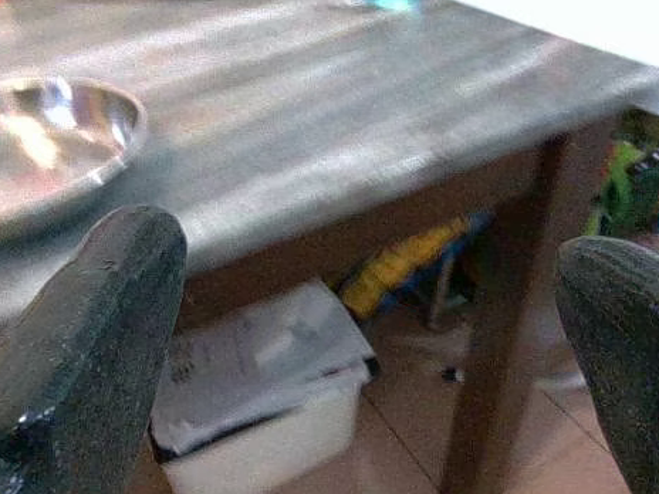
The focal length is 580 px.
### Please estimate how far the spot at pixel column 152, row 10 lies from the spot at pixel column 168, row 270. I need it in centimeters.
62.8cm.

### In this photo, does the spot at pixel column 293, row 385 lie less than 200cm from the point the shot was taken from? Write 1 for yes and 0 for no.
1

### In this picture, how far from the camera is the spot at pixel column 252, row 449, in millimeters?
831mm.

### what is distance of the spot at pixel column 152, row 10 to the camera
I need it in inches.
24.9in.

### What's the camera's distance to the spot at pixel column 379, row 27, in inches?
23.0in.

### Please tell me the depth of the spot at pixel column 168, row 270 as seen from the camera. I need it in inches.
3.7in.

